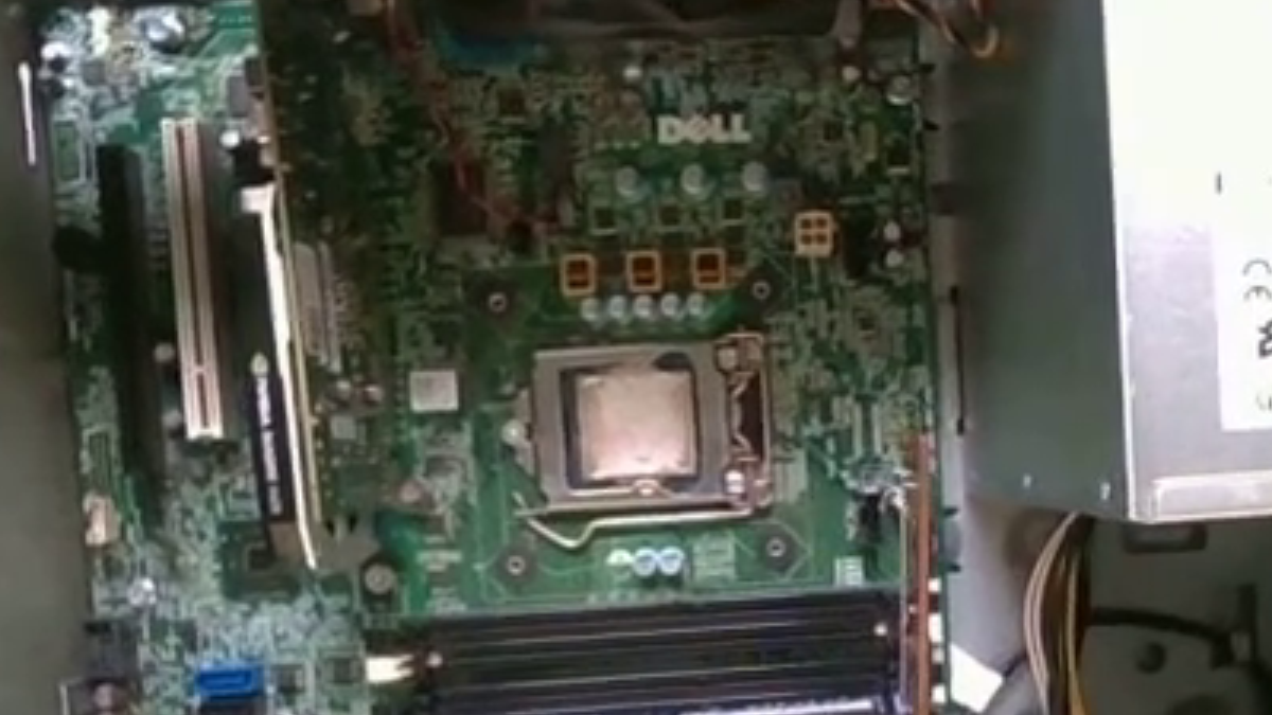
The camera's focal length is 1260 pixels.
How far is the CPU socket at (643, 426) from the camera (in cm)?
36.0
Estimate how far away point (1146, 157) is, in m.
0.227
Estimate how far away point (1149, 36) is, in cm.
22.5
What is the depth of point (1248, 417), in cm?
23.1
